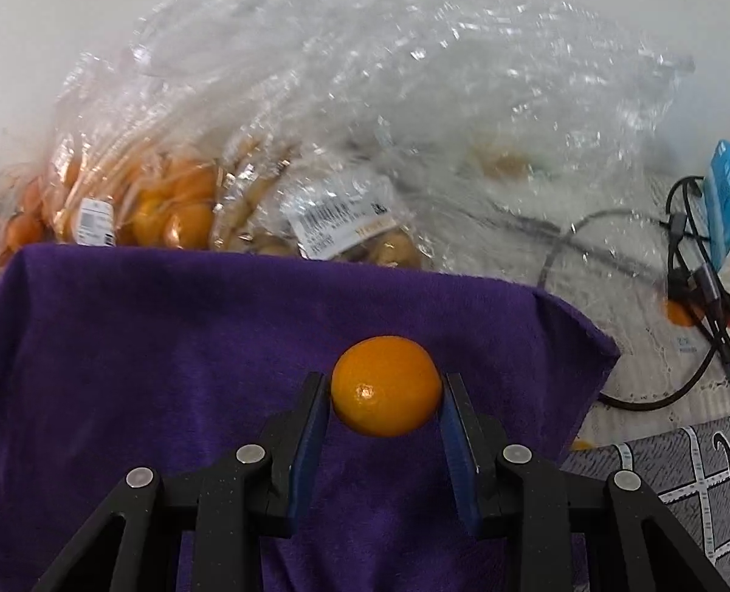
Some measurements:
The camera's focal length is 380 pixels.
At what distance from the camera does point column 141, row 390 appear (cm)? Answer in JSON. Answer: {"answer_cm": 15.9}
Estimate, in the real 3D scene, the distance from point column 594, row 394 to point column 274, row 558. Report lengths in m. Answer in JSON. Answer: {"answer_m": 0.150}
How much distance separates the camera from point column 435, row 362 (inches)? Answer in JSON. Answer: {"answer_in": 5.7}
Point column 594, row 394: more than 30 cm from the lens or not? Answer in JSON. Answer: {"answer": false}
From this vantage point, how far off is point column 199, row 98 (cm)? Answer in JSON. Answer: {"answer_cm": 20.2}
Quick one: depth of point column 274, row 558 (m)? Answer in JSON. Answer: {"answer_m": 0.113}
